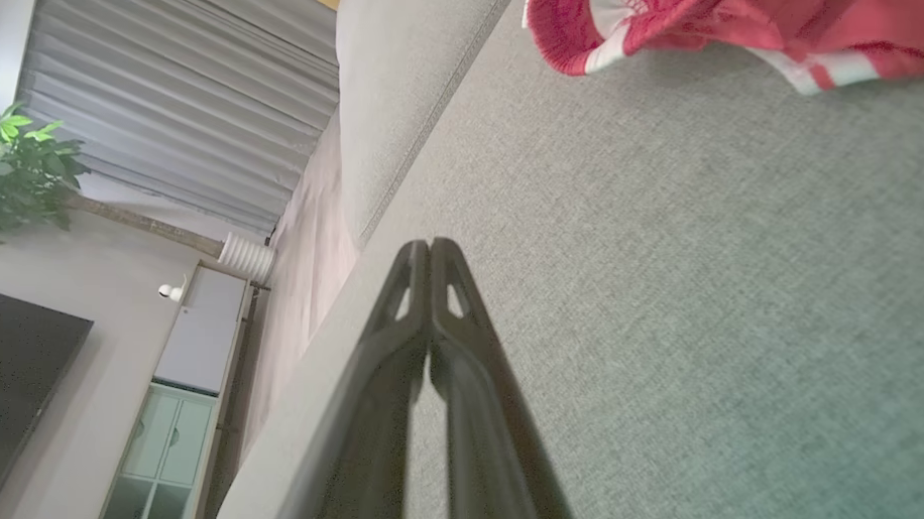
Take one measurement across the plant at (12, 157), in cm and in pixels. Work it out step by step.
Real size ≈ 72.9 cm
Edge pixels: (3, 112), (27, 226)
Size in pixels = √((27 − 3)² + (226 − 112)²) = 116 px
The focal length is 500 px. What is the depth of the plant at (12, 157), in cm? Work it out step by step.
Distance = focal length × real size / size in pixels = 500 × 72.9 / 116 = 314.2 cm
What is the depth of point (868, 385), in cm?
10.7
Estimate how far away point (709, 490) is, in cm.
12.7
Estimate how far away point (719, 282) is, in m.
0.14
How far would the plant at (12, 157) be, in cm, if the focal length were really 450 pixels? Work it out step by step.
Distance = focal length × real size / size in pixels = 450 × 72.9 / 116 = 282.8 cm
